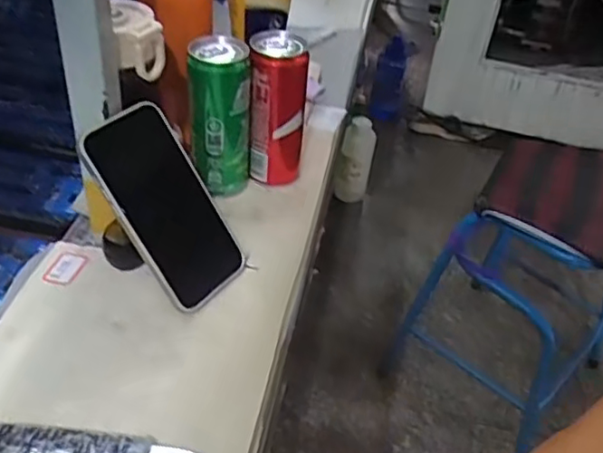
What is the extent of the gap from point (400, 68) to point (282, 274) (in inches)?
67.83

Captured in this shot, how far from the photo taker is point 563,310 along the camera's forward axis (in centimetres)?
142.8

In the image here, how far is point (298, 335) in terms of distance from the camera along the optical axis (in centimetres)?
137.3

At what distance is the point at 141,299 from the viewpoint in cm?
51.8

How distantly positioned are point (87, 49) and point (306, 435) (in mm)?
954

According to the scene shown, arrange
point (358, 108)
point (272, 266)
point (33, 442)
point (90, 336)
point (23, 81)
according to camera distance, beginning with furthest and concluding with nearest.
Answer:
point (358, 108) → point (23, 81) → point (272, 266) → point (90, 336) → point (33, 442)

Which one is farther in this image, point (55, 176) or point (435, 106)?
point (435, 106)

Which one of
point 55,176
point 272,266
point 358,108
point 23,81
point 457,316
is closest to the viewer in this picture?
point 272,266

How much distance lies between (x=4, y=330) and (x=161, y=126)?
0.657ft

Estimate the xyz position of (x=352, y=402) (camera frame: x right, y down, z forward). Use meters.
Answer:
(0.105, 0.361, 1.294)

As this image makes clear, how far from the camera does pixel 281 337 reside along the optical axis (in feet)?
1.675

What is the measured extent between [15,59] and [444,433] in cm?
101.6

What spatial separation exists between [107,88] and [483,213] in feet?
2.373

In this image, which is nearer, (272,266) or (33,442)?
(33,442)

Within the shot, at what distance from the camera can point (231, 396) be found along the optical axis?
1.499ft

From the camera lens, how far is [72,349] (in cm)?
47.6

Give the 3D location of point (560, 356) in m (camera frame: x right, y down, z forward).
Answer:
(0.576, 0.289, 1.403)

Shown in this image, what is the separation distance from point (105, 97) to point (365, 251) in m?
1.297

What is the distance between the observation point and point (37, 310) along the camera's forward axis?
0.502m

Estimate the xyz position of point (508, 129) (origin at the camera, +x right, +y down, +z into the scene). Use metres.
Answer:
(0.678, -0.319, 2.070)

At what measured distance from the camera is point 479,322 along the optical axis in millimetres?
1455

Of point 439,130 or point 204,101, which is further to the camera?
point 439,130

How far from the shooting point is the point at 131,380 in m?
0.462
